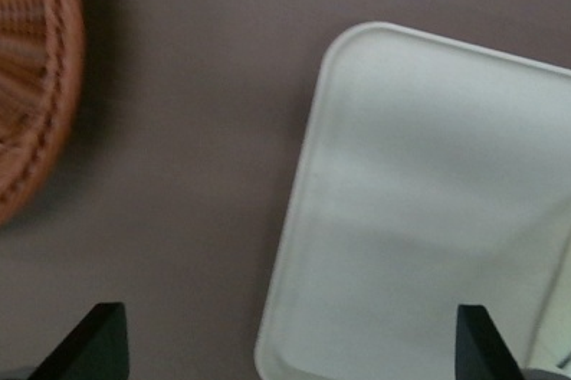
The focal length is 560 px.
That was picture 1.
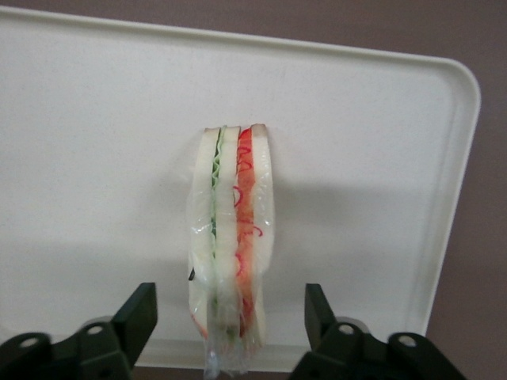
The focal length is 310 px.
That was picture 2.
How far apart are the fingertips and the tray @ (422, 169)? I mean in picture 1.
7.8 inches
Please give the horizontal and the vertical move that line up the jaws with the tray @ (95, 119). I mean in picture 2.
4.1 inches left / 3.8 inches up
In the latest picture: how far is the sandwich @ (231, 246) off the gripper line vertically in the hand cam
0.8 inches up
